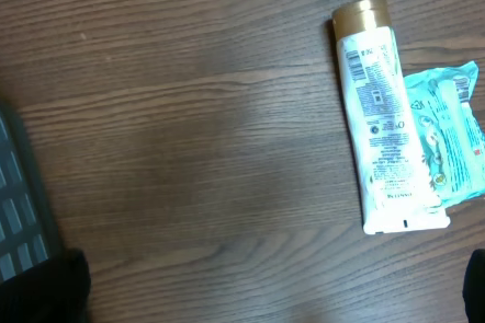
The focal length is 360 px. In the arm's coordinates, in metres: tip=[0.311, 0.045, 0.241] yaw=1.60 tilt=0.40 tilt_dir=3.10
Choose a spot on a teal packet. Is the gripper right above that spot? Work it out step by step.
Teal packet: at (460, 158)
Where the gripper would land: (262, 163)
Offset right in the image ≈ 0.177 m
Offset up in the image ≈ 0.010 m
Image right, in the arm's axes = (cos(yaw), sin(yaw)) = (cos(1.60), sin(1.60)) = (-0.029, 1.000)
Image up, in the arm's axes = (-sin(yaw), cos(yaw)) = (-1.000, -0.029)
Move = offset right × image right + offset up × image up = 0.177 × (-0.029, 1.000) + 0.010 × (-1.000, -0.029) = (-0.015, 0.177) m
New position = tip + move = (0.311, 0.045) + (-0.015, 0.177) = (0.296, 0.222) m
Length of the move = √((-0.015)² + 0.177²) = 0.178 m
Lined up (within 0.02 m)? 0.178 ≥ 0.02, so no
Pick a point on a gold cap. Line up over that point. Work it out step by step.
Gold cap: at (360, 15)
Where the gripper would land: (262, 163)
Offset right in the image ≈ 0.080 m
Offset up in the image ≈ 0.129 m
Image right, in the arm's axes = (cos(yaw), sin(yaw)) = (cos(1.60), sin(1.60)) = (-0.029, 1.000)
Image up, in the arm's axes = (-sin(yaw), cos(yaw)) = (-1.000, -0.029)
Move = offset right × image right + offset up × image up = 0.080 × (-0.029, 1.000) + 0.129 × (-1.000, -0.029) = (-0.131, 0.076) m
New position = tip + move = (0.311, 0.045) + (-0.131, 0.076) = (0.180, 0.121) m
Length of the move = √((-0.131)² + 0.076²) = 0.151 m
Lined up already (within 0.02 m)? 0.151 ≥ 0.02, so no
